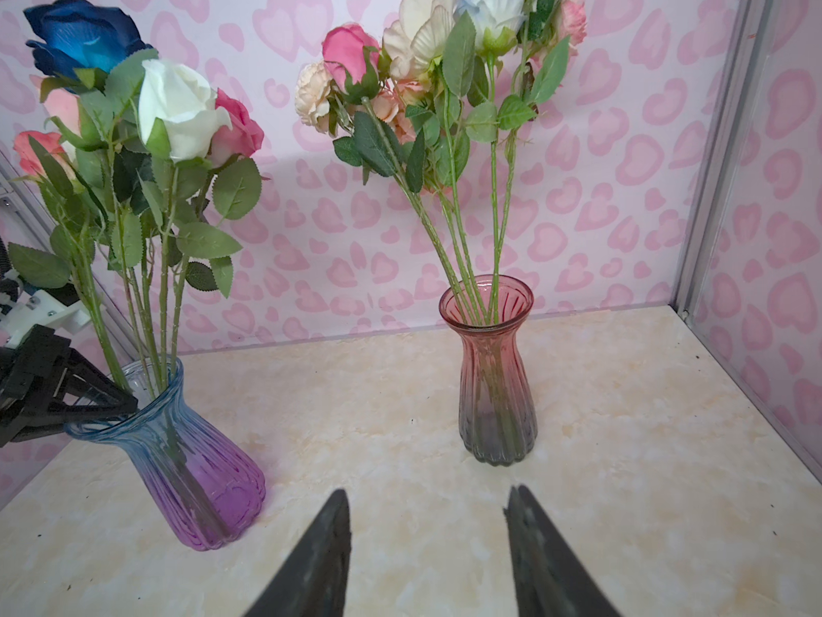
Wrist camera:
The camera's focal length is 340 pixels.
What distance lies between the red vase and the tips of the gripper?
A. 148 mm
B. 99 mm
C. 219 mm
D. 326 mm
D. 326 mm
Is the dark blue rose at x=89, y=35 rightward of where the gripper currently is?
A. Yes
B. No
B. No
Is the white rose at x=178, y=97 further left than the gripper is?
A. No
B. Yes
B. Yes
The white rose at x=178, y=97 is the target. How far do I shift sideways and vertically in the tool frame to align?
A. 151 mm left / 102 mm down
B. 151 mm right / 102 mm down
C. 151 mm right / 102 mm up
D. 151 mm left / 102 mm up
D. 151 mm left / 102 mm up
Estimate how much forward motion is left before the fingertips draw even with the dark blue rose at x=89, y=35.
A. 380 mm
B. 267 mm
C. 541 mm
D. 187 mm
B. 267 mm
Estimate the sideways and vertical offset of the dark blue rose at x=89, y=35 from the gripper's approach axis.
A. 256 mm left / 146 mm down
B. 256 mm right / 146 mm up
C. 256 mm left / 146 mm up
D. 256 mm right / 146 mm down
C. 256 mm left / 146 mm up
